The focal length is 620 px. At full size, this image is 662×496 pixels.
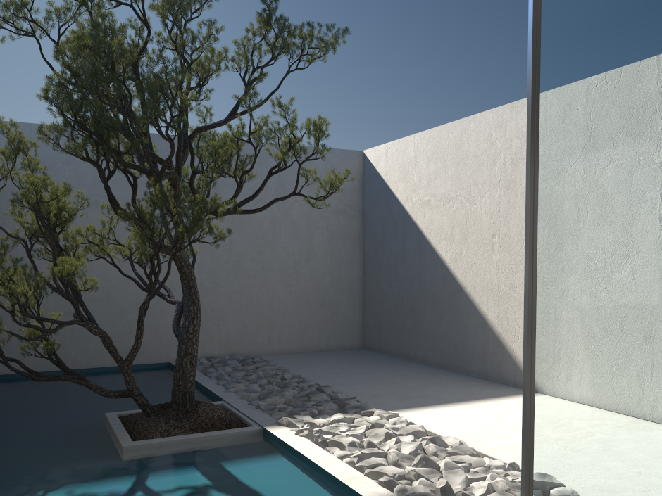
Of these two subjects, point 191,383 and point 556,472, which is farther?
point 191,383

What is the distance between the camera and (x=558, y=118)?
7.95 feet

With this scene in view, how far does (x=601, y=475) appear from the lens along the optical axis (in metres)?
2.52

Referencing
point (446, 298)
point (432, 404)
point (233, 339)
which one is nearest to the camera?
point (432, 404)

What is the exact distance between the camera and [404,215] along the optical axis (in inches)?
307

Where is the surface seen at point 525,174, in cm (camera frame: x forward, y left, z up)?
(596, -183, 69)

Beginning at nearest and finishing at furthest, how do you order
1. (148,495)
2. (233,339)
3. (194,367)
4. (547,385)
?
(547,385) → (148,495) → (194,367) → (233,339)

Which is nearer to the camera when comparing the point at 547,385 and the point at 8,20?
the point at 547,385

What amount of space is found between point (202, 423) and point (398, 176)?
4.44 m

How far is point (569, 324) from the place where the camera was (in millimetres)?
2443

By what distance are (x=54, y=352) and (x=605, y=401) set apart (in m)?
3.70

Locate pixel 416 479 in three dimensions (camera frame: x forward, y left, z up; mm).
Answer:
(3404, -480, -1297)

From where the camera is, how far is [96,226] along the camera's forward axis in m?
7.20

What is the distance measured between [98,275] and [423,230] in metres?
3.84

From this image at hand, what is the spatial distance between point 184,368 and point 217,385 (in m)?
1.56

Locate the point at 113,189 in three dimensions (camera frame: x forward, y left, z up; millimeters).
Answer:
(7294, 2531, 675)

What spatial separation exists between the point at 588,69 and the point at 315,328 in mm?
6290

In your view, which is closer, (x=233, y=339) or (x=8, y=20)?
(x=8, y=20)

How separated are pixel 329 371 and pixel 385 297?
166 centimetres

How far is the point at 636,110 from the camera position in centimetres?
262

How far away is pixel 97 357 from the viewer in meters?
7.16

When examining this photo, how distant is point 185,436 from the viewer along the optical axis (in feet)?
14.2

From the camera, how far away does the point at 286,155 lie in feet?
14.2
